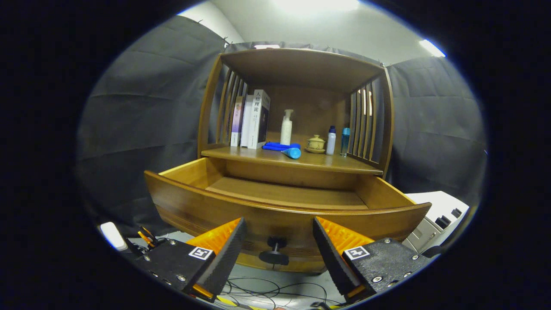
Q: Let me know the depth of the point at (217, 180). Reply in plain English.
A: The point at (217, 180) lies at roughly 43.6 cm from the camera.
Q: In this image, which is closer: the point at (204, 161) or the point at (329, 235)? Reply in plain English.
A: From the camera's viewpoint, the closer of the point at (204, 161) and the point at (329, 235) is the point at (329, 235).
Q: How long would a straight line from the point at (184, 187) to the point at (318, 69) be? Reply in plain English.
A: The point at (318, 69) lies at a distance from the point at (184, 187) of about 55.0 cm.
